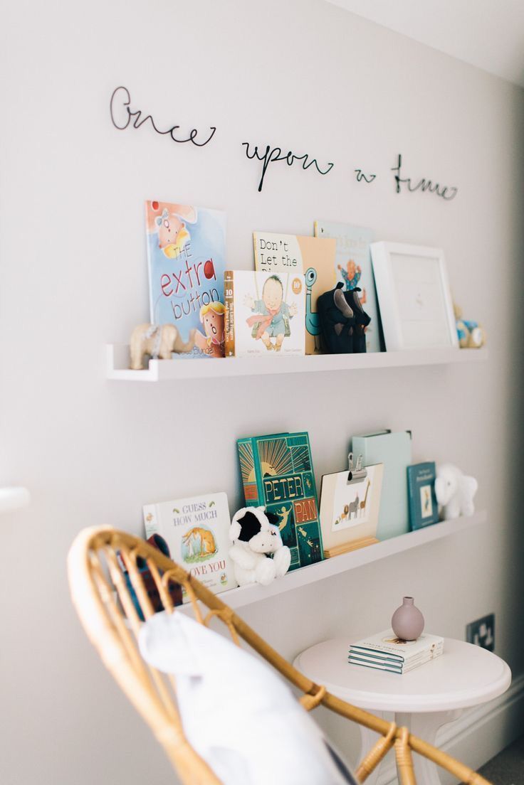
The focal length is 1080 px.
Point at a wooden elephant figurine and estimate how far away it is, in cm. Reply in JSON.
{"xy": [156, 343], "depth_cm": 179.2}
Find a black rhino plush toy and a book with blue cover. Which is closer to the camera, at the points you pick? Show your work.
Black rhino plush toy: at (342, 321), depth: about 210.1 cm
Book with blue cover: at (188, 272), depth: about 190.4 cm
Compare the depths: 190.4 < 210.1
Closer to the camera: book with blue cover
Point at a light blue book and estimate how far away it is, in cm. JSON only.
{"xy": [354, 269], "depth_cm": 222.7}
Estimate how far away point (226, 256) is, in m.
1.99
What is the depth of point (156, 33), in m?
1.88
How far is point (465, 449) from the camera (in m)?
2.58
